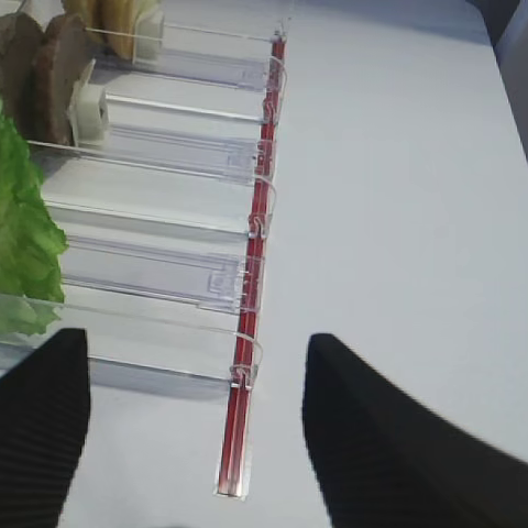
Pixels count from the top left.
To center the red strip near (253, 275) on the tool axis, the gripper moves 0.033 metres right and 0.072 metres down.
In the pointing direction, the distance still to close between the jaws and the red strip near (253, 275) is 0.202 metres.
